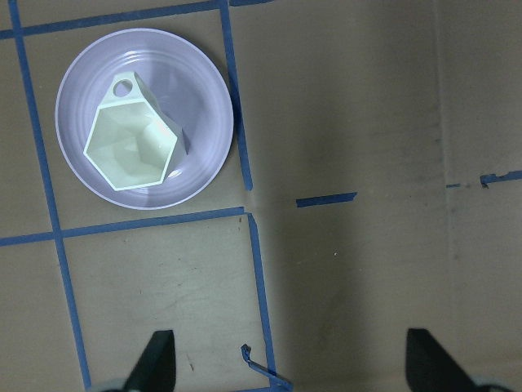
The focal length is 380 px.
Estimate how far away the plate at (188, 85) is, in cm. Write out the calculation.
Real span ≈ 20.3 cm
Opposite edges: (143, 28), (143, 209)
Span in pixels = 209 − 28 = 181 px
Distance = focal length × real span ÷ span in pixels = 380 × 20.3 ÷ 181 = 42.6 cm
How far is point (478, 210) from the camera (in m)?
0.461
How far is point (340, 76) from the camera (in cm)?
44.0
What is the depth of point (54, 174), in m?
0.457
